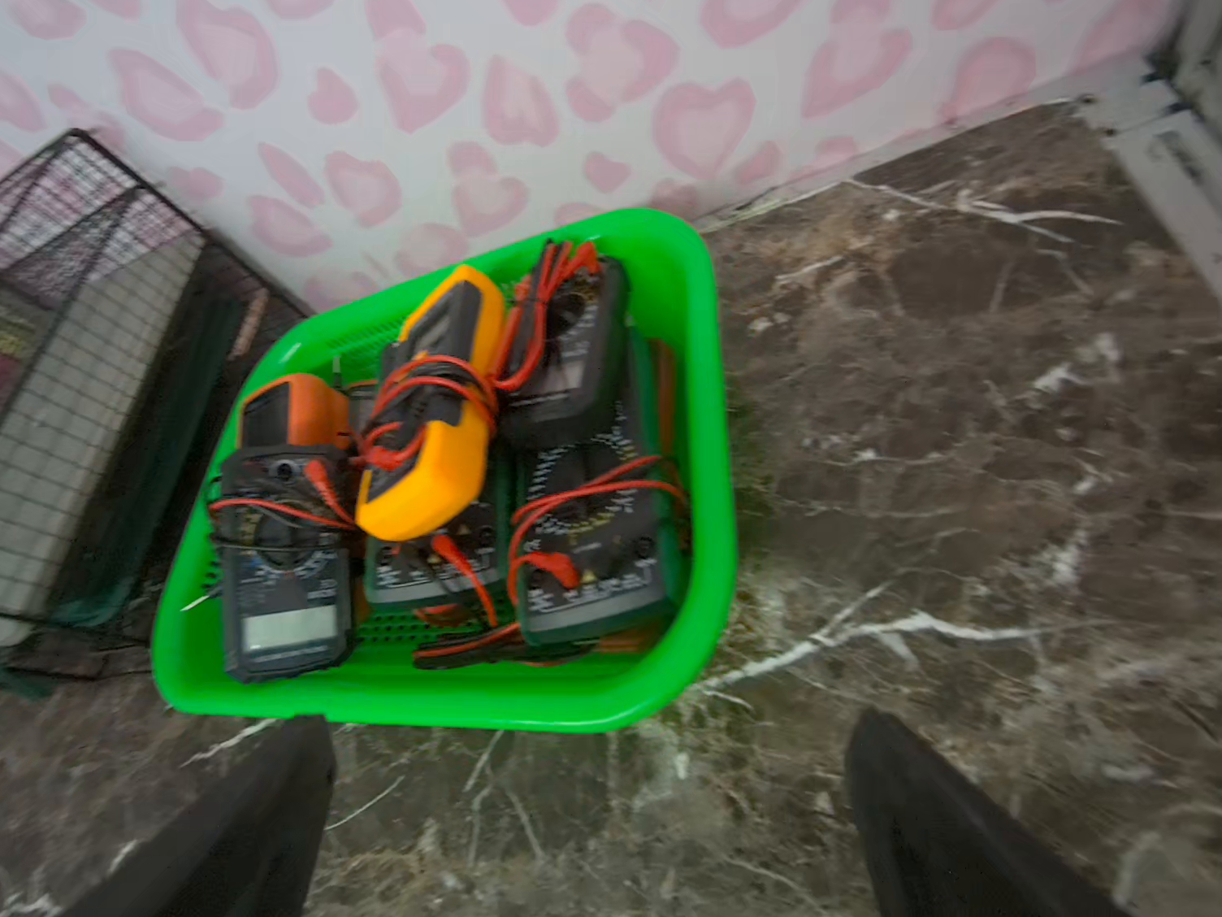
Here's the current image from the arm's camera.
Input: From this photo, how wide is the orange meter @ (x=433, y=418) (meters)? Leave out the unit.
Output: 0.060
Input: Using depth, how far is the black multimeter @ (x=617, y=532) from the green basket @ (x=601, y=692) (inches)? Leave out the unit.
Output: 2.6
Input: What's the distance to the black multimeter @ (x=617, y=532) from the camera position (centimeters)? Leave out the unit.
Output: 25.7
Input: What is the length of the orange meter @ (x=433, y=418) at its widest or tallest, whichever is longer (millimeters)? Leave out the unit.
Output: 146
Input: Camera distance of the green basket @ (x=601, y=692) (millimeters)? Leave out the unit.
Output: 221
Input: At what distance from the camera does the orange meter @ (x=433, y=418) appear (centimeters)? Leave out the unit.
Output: 25.0
